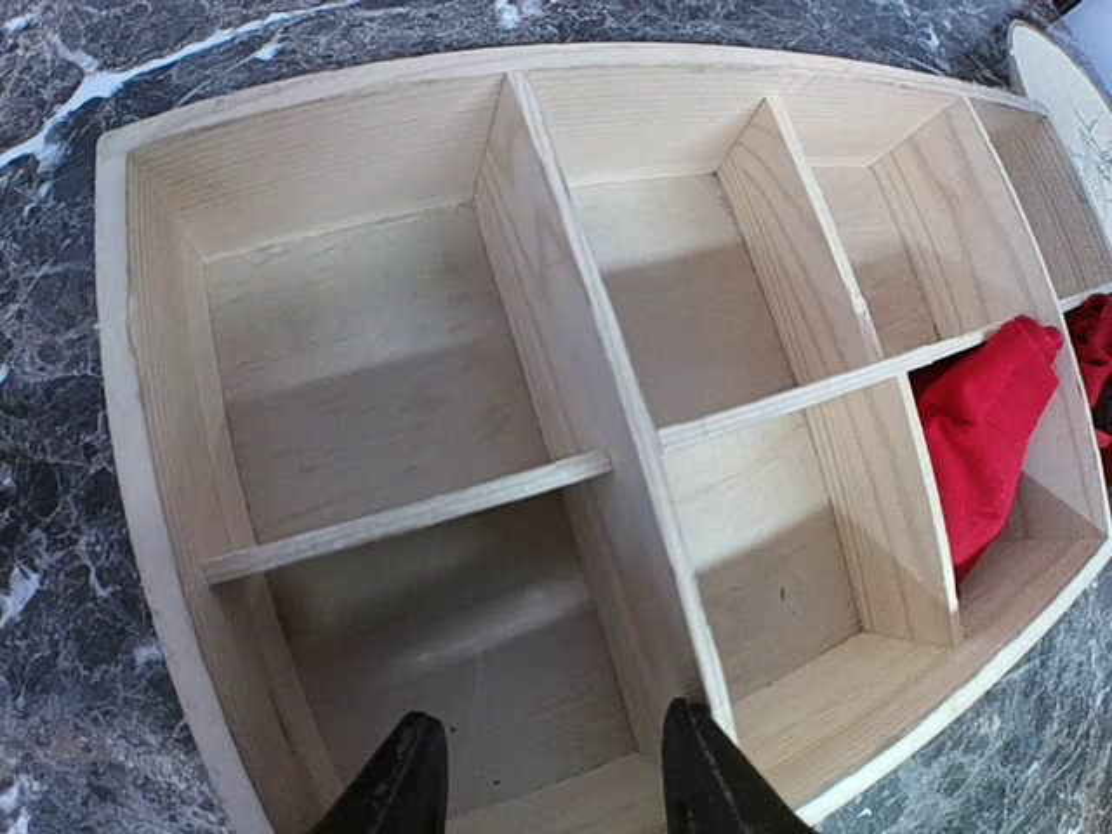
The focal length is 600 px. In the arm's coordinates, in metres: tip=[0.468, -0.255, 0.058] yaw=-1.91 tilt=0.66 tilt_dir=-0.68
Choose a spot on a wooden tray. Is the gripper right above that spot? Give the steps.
Wooden tray: pixel (511, 355)
Where the gripper would land: (508, 679)
Gap right in the picture ≈ 0.001 m
Gap up in the picture ≈ 0.076 m
Picture right, in the arm's axes = (cos(yaw), sin(yaw)) = (cos(-1.91), sin(-1.91)) = (-0.333, -0.943)
Picture up, in the arm's axes = (-sin(yaw), cos(yaw)) = (0.943, -0.333)
Move = gap right × picture right + gap up × picture up = 0.001 × (-0.333, -0.943) + 0.076 × (0.943, -0.333) = (0.071, -0.026) m
New position = tip + move = (0.468, -0.255) + (0.071, -0.026) = (0.539, -0.281) m
Distance to move = √(0.071² + (-0.026)²) = 0.076 m
Lined up (within 0.02 m)? 0.076 ≥ 0.02, so no
